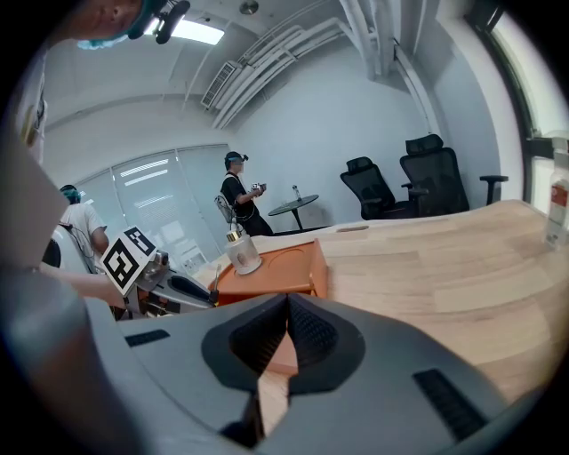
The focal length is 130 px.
At what distance from the camera does the surface at <193, 196> appear, in metres? 1.86
In this image, is the surface at <375, 185> over 2.6 metres away from the camera? No.
How far is the surface at <324, 192> from me, looking through this camera, in metres? 2.00
i need the depth for the surface at <335, 217>
In metres, please. 2.08
